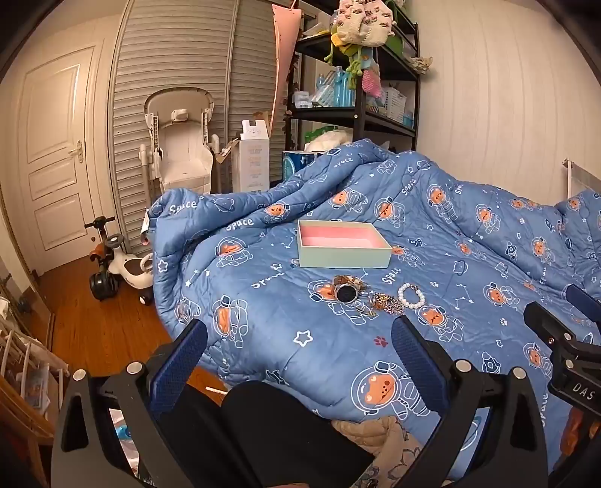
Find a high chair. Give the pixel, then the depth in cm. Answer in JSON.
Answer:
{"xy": [180, 150], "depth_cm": 129.5}

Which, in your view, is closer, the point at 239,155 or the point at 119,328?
the point at 239,155

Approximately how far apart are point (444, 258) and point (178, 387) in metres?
0.646

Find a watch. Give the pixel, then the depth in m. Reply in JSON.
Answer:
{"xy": [348, 292], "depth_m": 0.390}

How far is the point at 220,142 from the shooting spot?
1.531 metres

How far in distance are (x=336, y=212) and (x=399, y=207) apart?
20.3cm

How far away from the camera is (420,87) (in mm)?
1172

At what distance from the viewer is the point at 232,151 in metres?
0.870

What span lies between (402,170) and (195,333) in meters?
0.739

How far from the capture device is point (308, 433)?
207 mm

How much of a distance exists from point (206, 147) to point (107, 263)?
1.073 meters

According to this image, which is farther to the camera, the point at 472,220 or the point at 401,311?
the point at 472,220

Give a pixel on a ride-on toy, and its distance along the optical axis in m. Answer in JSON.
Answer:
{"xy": [117, 270], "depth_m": 1.163}

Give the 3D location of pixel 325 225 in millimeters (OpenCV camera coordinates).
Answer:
(65, -73, 595)

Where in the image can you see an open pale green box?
(344,246)

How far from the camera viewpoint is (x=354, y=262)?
1.575 feet

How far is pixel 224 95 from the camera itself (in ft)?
4.499

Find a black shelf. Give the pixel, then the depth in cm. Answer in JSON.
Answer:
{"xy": [361, 113], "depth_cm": 85.5}

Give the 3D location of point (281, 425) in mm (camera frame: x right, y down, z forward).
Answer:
(-22, 206, 217)

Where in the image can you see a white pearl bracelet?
[411,295]

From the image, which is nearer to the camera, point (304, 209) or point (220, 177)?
point (304, 209)

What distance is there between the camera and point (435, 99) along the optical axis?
113.4 cm

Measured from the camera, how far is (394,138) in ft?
4.892
